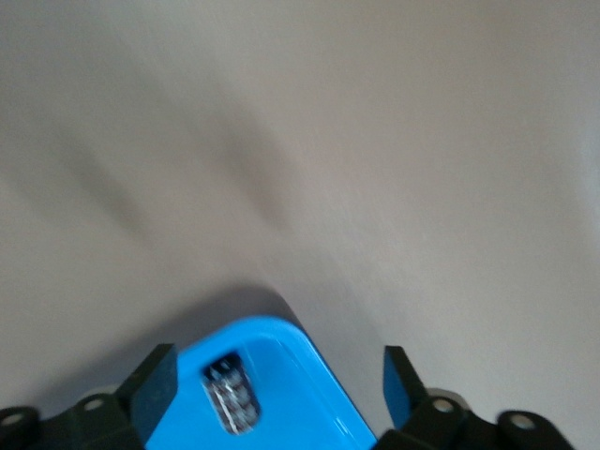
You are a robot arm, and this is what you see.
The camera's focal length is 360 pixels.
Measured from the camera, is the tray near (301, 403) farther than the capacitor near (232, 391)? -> yes
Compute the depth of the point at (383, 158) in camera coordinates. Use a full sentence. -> From where the picture was taken, the point at (383, 158) is about 24.1 centimetres away.
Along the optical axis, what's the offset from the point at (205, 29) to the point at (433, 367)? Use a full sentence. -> Taking the point at (205, 29) as the reference, the point at (433, 367) is farther away by 9.1 centimetres.
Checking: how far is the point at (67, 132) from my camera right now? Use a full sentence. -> Along the camera's viewing axis, the point at (67, 132) is 21.0 centimetres out.
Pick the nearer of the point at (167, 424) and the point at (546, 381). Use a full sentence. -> Of the point at (167, 424) and the point at (546, 381), the camera is closer to the point at (167, 424).
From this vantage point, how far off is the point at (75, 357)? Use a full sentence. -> The image puts the point at (75, 357) at a depth of 25.0 centimetres.
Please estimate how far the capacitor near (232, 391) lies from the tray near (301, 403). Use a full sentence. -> In the real scene, the capacitor near (232, 391) and the tray near (301, 403) are separated by 6.9 centimetres, point to point.
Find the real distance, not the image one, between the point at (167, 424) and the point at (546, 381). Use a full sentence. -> In the real scene, the point at (167, 424) and the point at (546, 381) are separated by 32.2 centimetres, point to point.
